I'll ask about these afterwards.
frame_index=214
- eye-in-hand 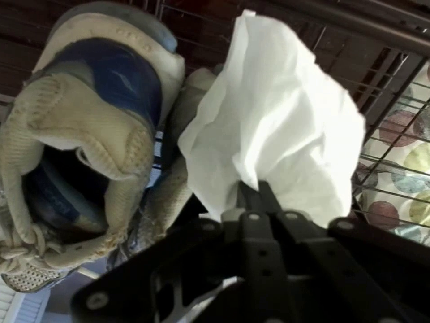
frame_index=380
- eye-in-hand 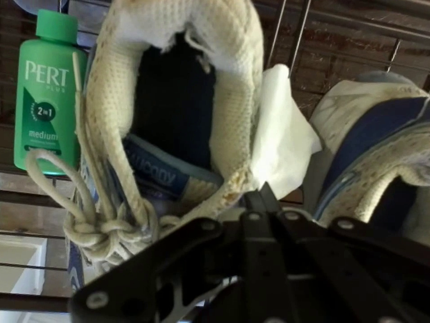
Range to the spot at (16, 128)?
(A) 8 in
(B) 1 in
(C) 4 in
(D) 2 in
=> A
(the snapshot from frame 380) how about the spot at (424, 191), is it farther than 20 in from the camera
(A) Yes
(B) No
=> B
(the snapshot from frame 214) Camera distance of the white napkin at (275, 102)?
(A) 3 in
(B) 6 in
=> B
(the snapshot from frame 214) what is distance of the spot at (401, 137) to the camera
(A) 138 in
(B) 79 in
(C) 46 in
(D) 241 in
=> C
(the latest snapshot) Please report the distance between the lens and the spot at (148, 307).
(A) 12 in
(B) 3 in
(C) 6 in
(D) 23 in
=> B
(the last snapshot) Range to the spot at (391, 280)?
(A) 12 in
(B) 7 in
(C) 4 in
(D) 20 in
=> C
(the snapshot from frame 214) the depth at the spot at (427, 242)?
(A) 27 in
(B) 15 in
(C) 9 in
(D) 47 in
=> D
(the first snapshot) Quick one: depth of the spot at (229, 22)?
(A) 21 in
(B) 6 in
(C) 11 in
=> A
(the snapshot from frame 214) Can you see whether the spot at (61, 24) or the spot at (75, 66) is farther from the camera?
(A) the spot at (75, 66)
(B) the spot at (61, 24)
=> B
